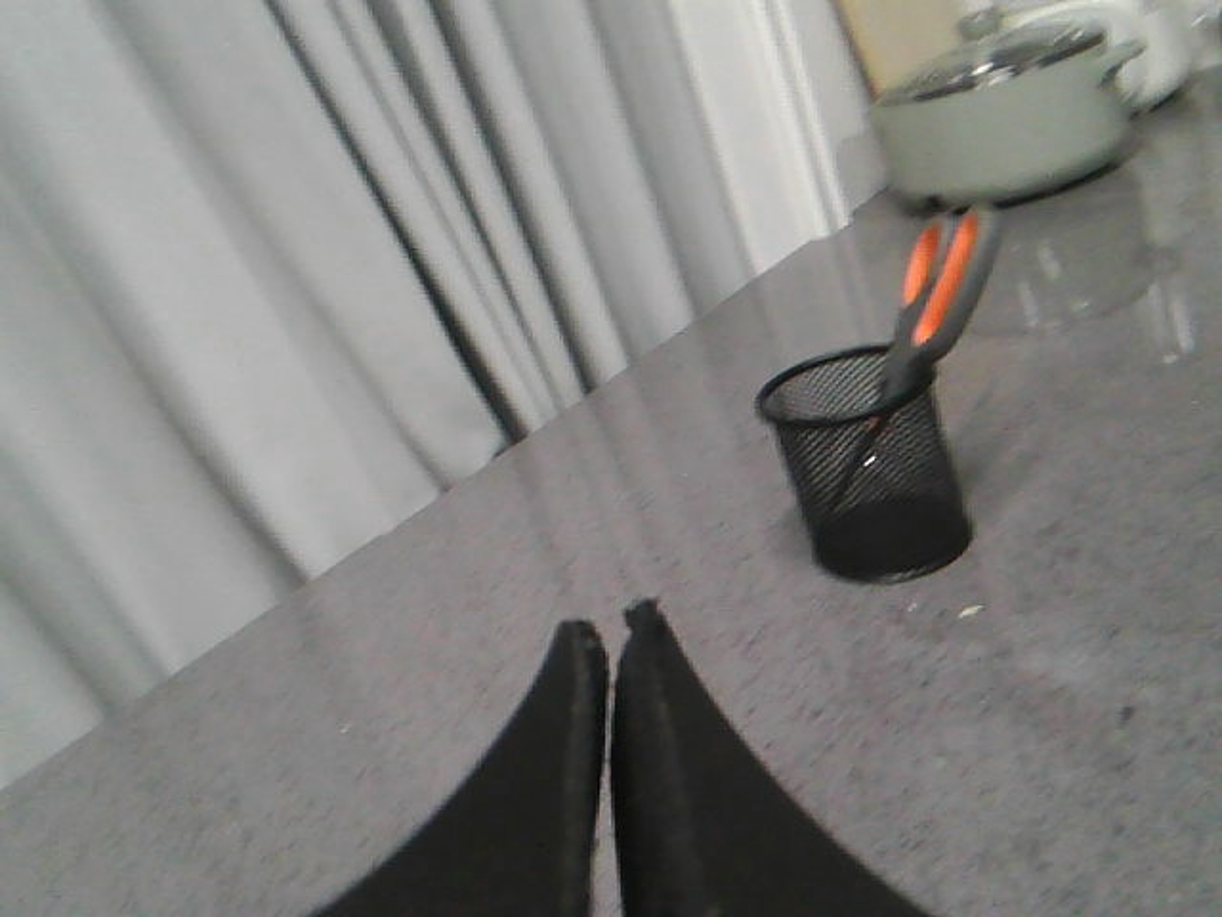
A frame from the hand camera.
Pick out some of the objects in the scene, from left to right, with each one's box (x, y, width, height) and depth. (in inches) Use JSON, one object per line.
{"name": "white curtain", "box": [0, 0, 880, 783], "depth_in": 26.3}
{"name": "black mesh pen holder", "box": [756, 346, 216, 237], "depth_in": 17.8}
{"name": "green cooking pot", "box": [871, 25, 273, 179], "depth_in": 37.2}
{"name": "scissors with orange handle", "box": [880, 204, 121, 195], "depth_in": 17.9}

